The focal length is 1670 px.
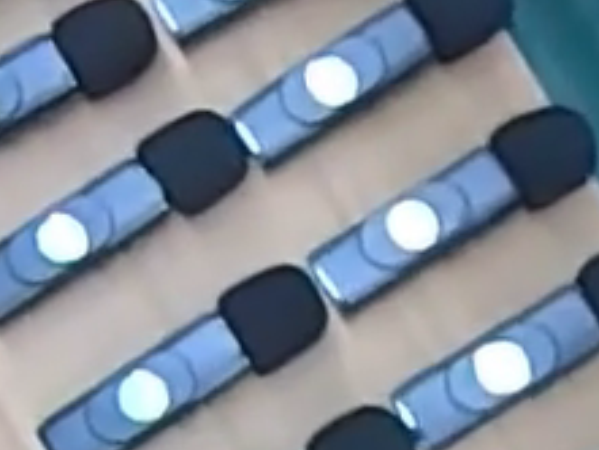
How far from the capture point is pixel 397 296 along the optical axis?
1.187 ft

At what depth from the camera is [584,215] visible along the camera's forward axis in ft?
1.188

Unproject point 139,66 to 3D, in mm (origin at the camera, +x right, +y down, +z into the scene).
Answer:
(-35, -35, 366)

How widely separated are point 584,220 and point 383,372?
0.176ft

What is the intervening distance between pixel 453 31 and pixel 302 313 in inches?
2.73

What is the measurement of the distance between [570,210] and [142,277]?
0.093 m

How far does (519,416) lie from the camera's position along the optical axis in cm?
35.2

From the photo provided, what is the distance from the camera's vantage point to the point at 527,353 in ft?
1.135

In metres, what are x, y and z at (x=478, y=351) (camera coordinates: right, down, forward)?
(0.036, 0.026, 0.346)

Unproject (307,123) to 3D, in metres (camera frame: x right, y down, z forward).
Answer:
(0.002, -0.022, 0.358)

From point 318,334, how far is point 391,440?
0.089ft

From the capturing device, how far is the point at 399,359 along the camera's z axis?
360 millimetres

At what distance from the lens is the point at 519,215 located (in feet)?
1.187

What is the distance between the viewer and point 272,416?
357 millimetres

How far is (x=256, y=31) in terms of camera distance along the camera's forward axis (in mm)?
374

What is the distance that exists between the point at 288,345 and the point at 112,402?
0.039 metres

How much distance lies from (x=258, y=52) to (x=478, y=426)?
0.096m

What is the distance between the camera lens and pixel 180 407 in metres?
0.344
